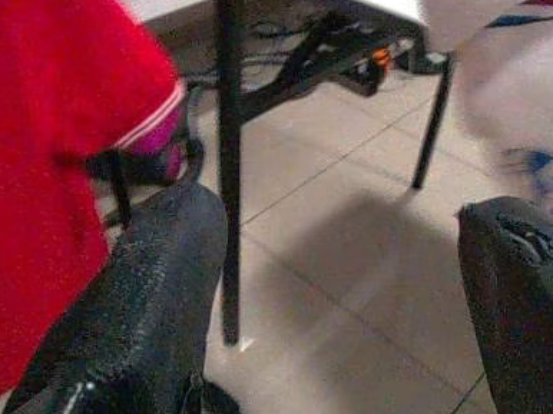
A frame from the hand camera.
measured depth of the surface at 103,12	339 mm
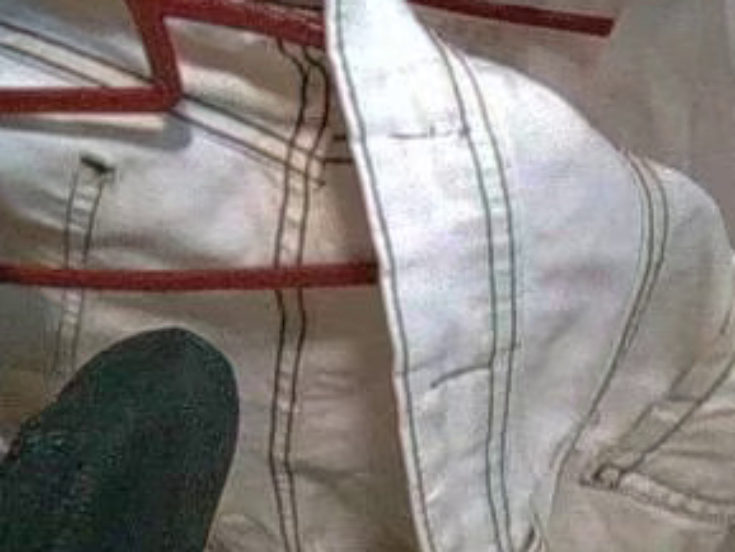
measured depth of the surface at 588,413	275 mm
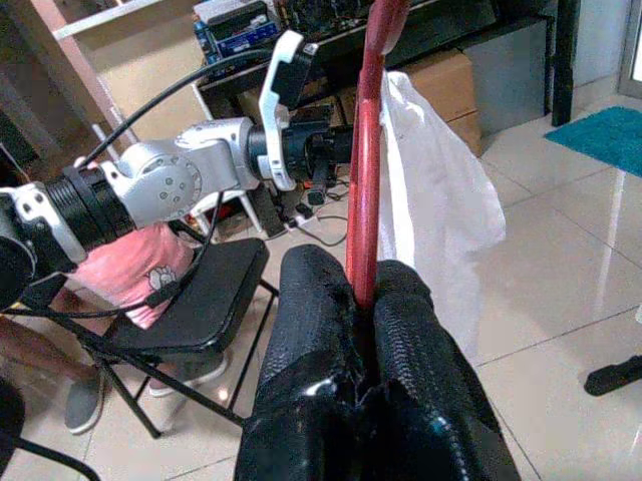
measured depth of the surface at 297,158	354 mm
